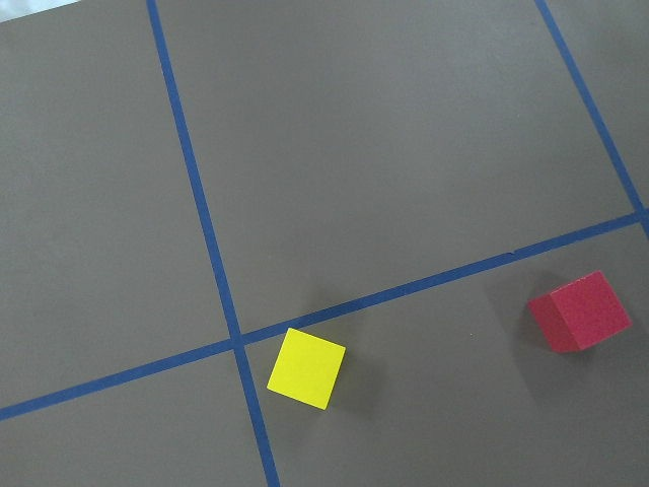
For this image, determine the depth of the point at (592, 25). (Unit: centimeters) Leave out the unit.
50.3
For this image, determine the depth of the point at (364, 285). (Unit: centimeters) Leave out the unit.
44.4
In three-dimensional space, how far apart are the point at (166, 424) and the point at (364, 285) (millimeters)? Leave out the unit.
217
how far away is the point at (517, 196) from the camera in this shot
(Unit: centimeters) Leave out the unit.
46.2
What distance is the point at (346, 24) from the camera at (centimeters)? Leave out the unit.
50.6
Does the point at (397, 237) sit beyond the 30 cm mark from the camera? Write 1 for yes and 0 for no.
1
